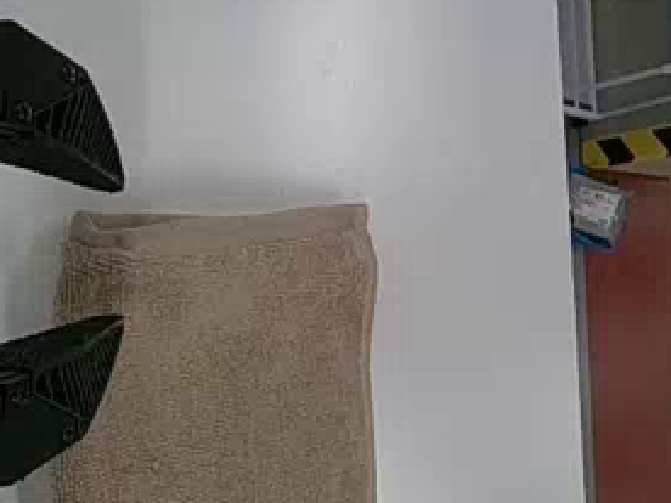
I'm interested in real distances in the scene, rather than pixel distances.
Q: dist pixel column 446, row 93 to pixel column 217, row 35? Roughly is fine.
A: approx. 165 millimeters
Q: So how far away from us is pixel column 222, row 411 in this picture? Roughly is fine.
A: approx. 245 millimeters
Q: what is distance of pixel column 446, row 93 to the camera
Roughly is fine.
A: approx. 360 millimeters
Q: What's the camera's distance to pixel column 613, row 358? Roughly is fine.
A: approx. 2144 millimeters
Q: How much farther off is pixel column 436, row 88 than pixel column 69, row 494? Roughly is fine.
A: approx. 147 millimeters
Q: Camera distance of pixel column 217, row 35? Roughly is fine.
A: approx. 263 millimeters
